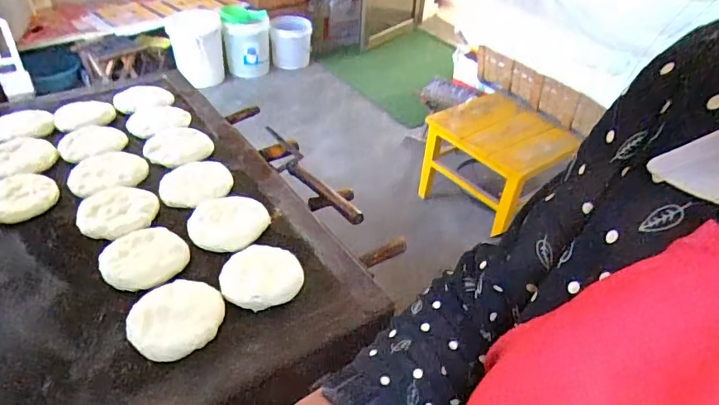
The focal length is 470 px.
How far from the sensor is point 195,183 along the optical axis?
83.3 cm

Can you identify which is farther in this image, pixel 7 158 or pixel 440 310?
pixel 7 158

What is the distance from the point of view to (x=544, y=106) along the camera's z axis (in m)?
2.031

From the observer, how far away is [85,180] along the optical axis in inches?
32.90

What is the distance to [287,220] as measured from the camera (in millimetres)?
783

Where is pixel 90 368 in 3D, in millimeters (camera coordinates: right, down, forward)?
(-330, 203, 577)

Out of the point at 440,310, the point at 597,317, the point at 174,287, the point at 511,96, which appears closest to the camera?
the point at 597,317

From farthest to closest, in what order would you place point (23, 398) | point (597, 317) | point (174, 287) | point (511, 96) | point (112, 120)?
point (511, 96) → point (112, 120) → point (174, 287) → point (23, 398) → point (597, 317)

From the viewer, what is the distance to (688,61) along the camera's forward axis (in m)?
0.207

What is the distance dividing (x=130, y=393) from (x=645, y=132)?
0.586 meters

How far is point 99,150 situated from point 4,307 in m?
0.361

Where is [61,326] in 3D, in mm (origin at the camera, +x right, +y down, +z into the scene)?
(-393, 164, 621)

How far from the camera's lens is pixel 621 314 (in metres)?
0.193

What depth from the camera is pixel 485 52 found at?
89.88 inches

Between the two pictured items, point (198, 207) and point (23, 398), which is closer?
point (23, 398)

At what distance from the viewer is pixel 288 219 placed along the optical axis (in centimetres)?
78.7

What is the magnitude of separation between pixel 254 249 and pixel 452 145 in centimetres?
157.3

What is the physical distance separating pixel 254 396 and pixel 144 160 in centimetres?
53.1

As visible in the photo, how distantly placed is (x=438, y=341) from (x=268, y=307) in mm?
370

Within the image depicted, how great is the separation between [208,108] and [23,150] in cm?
37.1

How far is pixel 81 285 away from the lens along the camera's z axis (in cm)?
68.0

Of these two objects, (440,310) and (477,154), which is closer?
(440,310)

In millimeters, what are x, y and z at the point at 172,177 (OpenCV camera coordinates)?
(-345, -46, 868)
